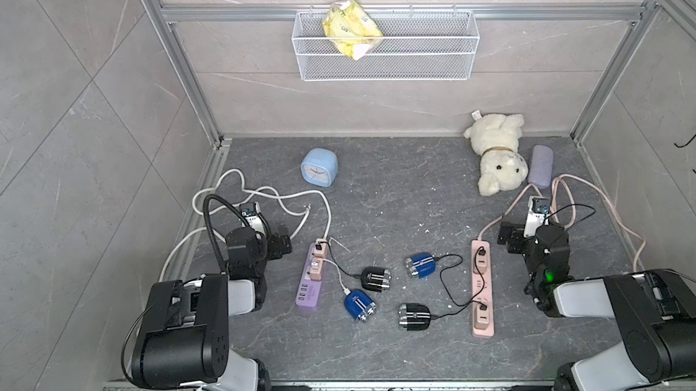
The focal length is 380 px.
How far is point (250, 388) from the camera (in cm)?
63.0
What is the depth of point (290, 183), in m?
1.117
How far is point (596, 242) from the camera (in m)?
0.991
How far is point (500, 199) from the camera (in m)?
1.077
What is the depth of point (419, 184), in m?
1.113
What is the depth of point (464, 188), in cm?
110.3
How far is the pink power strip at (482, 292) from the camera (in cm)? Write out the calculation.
True size ≈ 19.1 cm
Endpoints: (480, 248), (484, 337)
Size in pixels = √((484 − 480)² + (337 − 248)²) = 89 px
Distance = focal length × true size ÷ size in pixels = 380 × 19.1 ÷ 89 = 81.6 cm
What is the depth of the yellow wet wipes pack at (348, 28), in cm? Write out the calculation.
True size ≈ 13.7 cm
Endpoints: (330, 5), (367, 50)
Size in pixels = √((367 − 330)² + (50 − 5)²) = 58 px
Distance = focal length × true size ÷ size in pixels = 380 × 13.7 ÷ 58 = 89.8 cm
